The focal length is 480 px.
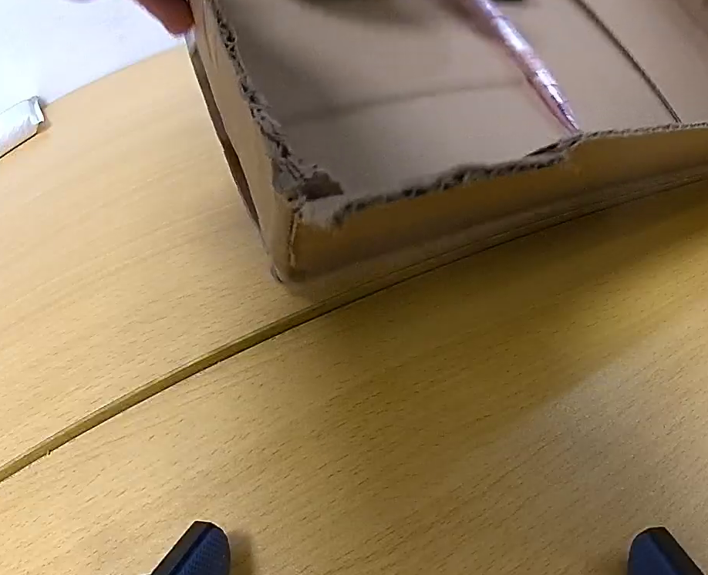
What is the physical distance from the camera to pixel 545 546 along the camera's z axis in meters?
0.098

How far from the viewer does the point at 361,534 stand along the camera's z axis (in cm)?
10.8

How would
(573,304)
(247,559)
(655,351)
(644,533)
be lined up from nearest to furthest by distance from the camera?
(644,533) → (247,559) → (655,351) → (573,304)

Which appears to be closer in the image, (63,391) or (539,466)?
(539,466)

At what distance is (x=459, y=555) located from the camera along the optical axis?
0.328 ft

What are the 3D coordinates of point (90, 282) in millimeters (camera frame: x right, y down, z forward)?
(-126, -8, 203)

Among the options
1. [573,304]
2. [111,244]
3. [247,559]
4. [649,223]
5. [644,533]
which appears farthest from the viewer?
[111,244]

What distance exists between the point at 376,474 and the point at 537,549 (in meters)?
0.047

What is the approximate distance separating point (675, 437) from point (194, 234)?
21.1 cm

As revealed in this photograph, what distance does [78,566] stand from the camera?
106 mm

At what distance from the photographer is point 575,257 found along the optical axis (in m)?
0.177

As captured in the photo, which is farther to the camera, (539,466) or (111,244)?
(111,244)

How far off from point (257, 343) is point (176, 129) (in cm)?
25.4

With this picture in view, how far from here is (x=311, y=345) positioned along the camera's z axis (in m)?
0.157

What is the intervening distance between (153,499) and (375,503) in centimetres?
6.6

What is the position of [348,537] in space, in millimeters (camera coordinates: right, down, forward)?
(-3, 62, 107)

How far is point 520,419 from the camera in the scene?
126mm

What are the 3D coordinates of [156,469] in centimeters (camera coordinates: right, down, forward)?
(-6.2, 5.1, 12.8)

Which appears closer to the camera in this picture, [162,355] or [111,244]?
[162,355]

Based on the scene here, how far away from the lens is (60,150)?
38.9cm

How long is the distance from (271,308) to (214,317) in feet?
0.071

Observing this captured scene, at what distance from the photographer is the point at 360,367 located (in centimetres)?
14.8

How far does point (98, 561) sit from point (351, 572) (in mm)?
77
